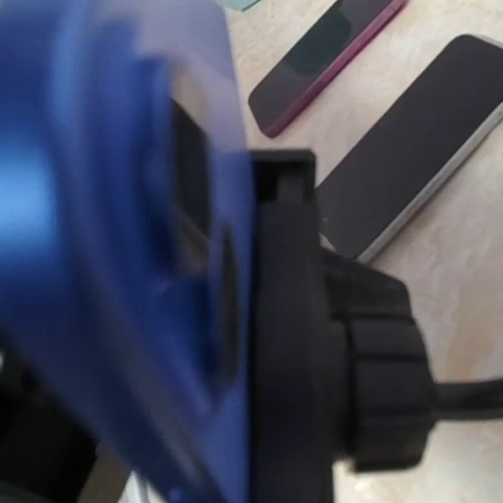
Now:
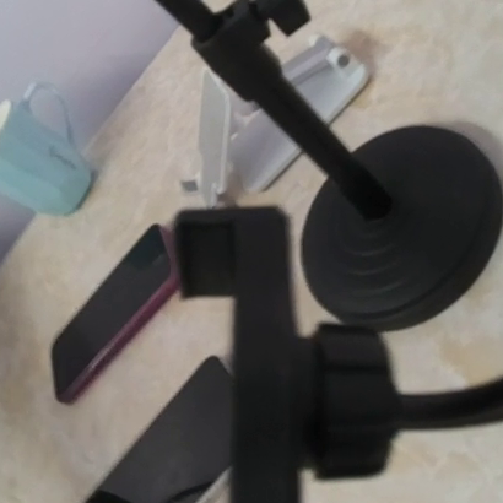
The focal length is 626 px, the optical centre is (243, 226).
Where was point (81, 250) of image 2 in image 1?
[271, 25]
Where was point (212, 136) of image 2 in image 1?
out of view
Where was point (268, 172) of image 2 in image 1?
out of view
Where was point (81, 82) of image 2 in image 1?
out of view
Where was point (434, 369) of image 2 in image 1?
out of view
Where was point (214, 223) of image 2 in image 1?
moved
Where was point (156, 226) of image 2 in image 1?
out of view
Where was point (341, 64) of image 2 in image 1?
out of view
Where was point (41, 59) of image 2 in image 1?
out of view
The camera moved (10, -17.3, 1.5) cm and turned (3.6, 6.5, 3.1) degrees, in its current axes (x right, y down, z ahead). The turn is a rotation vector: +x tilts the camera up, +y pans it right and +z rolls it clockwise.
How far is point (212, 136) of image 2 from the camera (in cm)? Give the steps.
Match in image 1: out of view, so can't triangulate
Depth by eye ~ 40.9 cm
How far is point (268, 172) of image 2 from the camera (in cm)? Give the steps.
Match in image 1: out of view, so can't triangulate
Depth by eye ~ 41.0 cm
